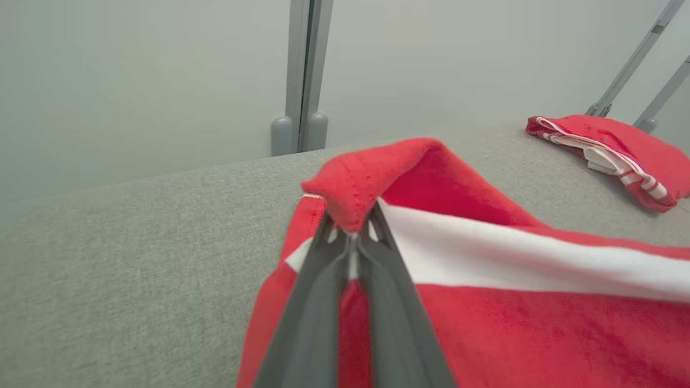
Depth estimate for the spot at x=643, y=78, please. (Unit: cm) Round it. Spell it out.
ninety-five centimetres
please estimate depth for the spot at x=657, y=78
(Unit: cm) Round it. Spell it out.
ninety-two centimetres
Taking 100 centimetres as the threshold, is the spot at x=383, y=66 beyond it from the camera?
no
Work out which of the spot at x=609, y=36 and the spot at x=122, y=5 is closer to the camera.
the spot at x=122, y=5
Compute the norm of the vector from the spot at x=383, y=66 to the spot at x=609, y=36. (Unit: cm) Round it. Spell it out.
seventy-two centimetres
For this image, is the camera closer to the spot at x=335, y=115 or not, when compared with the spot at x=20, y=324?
no
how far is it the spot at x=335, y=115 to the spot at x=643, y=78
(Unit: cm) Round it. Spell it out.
one hundred twelve centimetres
